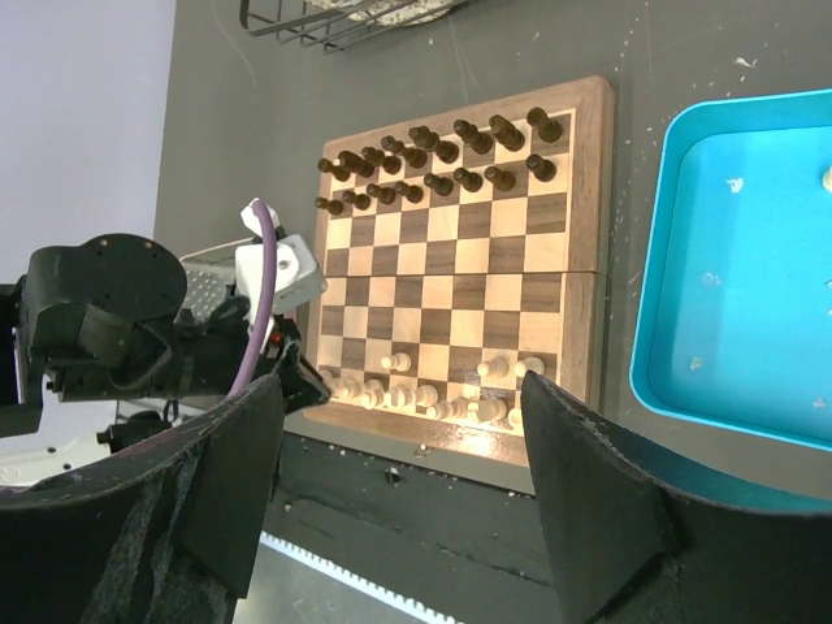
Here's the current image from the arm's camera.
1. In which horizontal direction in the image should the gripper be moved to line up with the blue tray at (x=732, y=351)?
right
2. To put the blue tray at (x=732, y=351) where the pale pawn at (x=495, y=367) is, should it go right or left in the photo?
left
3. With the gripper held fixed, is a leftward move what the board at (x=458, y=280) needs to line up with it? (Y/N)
Y
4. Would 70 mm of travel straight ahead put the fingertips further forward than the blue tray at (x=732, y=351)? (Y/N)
N
